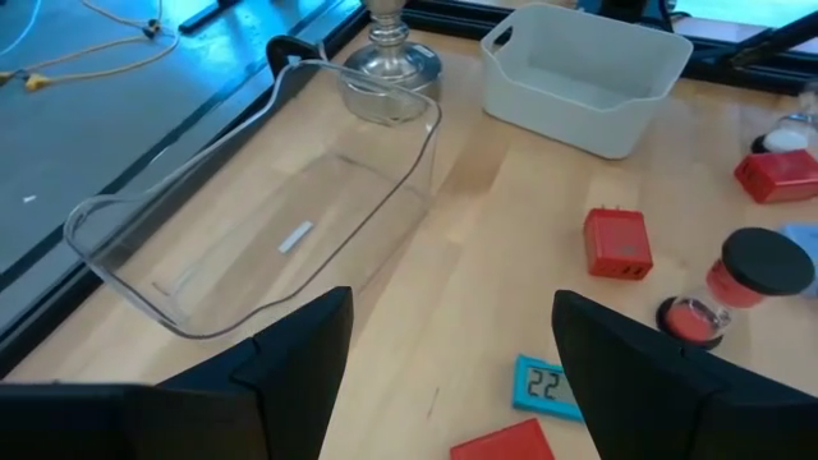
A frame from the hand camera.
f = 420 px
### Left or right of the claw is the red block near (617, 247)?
right

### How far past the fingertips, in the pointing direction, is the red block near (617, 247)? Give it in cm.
about 22.4 centimetres

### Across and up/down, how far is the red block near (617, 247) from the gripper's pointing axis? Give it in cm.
right by 16.0 centimetres; down by 7.2 centimetres

